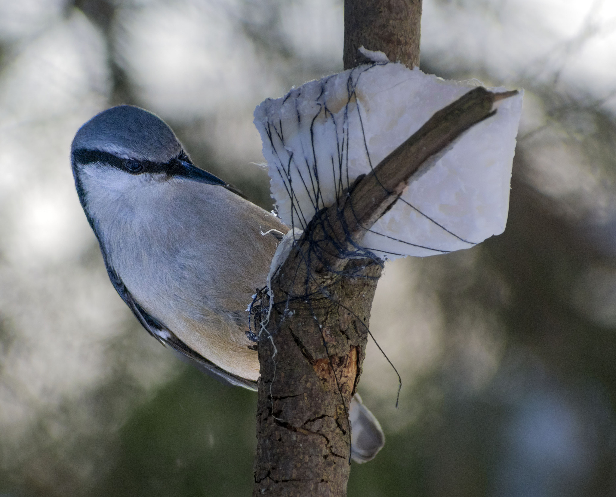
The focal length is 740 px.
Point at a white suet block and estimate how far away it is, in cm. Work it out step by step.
Position in the image: (371, 133)
Edge pixels: (254, 120), (507, 186)
Apparent span = √((507 − 254)² + (186 − 120)²) = 261 px
Physical span ≈ 6.6 cm
Depth = focal length × physical span ÷ apparent span = 740 × 6.6 ÷ 261 = 18.7 cm
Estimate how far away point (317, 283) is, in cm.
20.6
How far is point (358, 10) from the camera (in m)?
0.242
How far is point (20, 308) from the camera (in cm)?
35.3
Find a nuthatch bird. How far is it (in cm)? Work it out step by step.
Position in the image: (182, 248)
Edge pixels: (90, 120), (356, 460)
Apparent span = √((356 − 90)² + (460 − 120)²) = 432 px
Physical span ≈ 15.6 cm
Depth = focal length × physical span ÷ apparent span = 740 × 15.6 ÷ 432 = 26.7 cm
